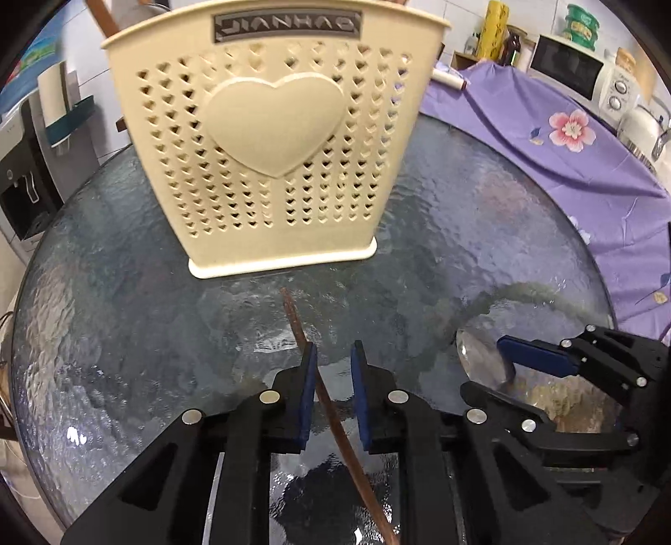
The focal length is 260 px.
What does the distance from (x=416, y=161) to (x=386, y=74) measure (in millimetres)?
235

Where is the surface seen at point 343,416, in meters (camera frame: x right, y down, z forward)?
(0.004, 0.070, 0.120)

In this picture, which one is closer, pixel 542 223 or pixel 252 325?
pixel 252 325

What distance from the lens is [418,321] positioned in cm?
15.7

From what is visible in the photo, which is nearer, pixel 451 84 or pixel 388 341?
pixel 388 341

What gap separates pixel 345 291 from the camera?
0.165 meters

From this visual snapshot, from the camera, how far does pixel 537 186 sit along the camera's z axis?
12.82 inches

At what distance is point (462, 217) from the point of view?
22.7 centimetres

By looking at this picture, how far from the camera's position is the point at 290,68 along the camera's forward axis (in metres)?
0.070

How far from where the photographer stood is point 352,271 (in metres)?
0.175

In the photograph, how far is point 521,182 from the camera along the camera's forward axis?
315 mm

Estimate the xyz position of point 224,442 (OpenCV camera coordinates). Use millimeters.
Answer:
(-32, 47, 60)

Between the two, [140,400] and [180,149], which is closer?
[180,149]

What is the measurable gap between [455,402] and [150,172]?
0.202 meters

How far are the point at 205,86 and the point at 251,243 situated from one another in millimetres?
96

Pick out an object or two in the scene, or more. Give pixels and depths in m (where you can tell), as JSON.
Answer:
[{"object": "round glass table", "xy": [482, 230]}, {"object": "brown wooden chopstick", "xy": [293, 319], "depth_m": 0.151}, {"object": "purple flowered cloth", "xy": [565, 147]}, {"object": "microwave", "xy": [574, 71]}, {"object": "cream heart-pattern utensil basket", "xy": [273, 167], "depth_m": 0.107}]

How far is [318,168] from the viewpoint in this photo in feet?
0.377

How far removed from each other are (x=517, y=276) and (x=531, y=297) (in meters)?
0.024
